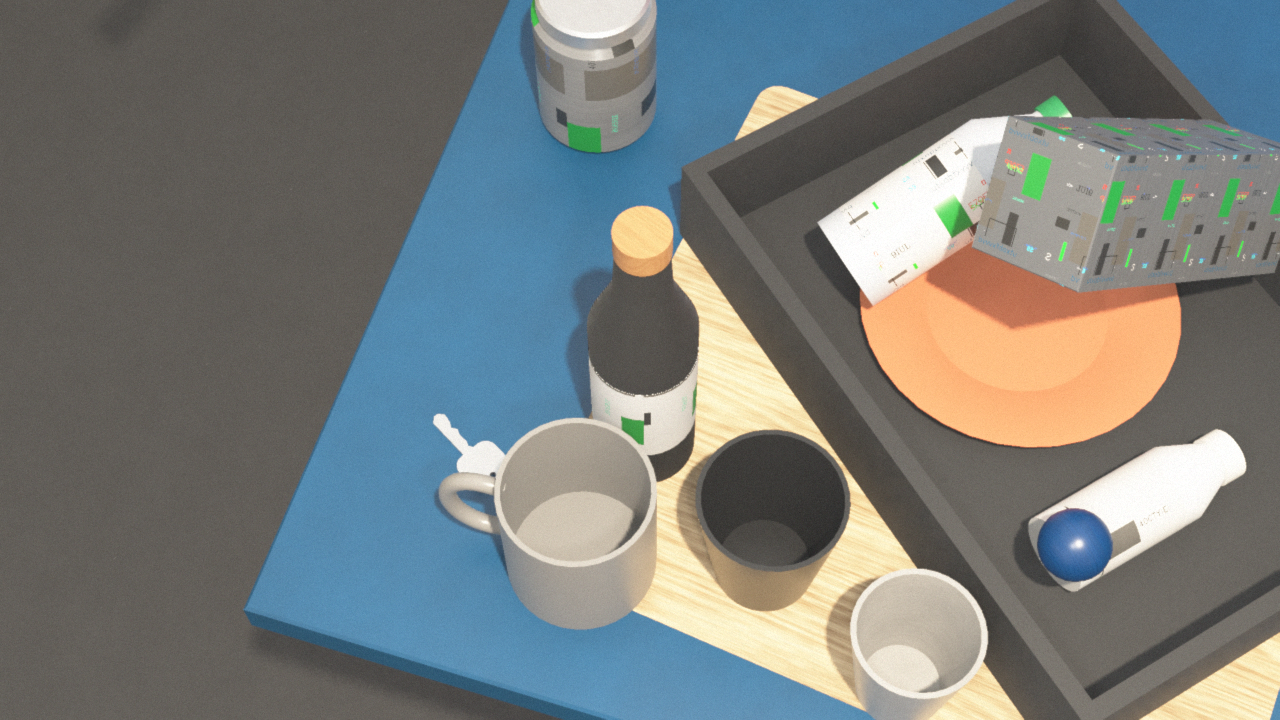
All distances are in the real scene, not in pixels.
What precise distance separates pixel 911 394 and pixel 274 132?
1446 mm

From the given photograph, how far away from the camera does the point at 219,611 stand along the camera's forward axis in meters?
2.056

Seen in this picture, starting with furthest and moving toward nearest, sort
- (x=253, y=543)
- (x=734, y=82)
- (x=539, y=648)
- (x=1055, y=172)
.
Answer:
1. (x=253, y=543)
2. (x=734, y=82)
3. (x=539, y=648)
4. (x=1055, y=172)

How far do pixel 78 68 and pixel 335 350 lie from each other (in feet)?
1.832

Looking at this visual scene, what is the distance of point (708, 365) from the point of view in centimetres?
112.6

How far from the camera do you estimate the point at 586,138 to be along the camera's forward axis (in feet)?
3.874

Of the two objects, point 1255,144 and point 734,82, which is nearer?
point 1255,144

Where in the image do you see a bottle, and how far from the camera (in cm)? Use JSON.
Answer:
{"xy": [645, 344], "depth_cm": 95.3}

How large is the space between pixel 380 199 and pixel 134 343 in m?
0.348

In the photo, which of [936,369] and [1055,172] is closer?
[1055,172]

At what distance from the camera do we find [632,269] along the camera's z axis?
2.962 ft

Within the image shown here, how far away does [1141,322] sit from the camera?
112.2 cm

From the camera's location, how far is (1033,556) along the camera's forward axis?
1062 millimetres

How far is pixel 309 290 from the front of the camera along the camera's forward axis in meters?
2.250

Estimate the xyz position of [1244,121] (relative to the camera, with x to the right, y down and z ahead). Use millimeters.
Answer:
(396, -156, 1209)

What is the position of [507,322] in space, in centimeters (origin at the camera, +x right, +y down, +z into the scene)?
(-8.2, -2.3, 114.2)

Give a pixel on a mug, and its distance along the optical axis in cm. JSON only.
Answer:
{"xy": [571, 518], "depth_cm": 107.4}

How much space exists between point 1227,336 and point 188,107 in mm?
1596

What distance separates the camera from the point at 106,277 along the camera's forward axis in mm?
2261
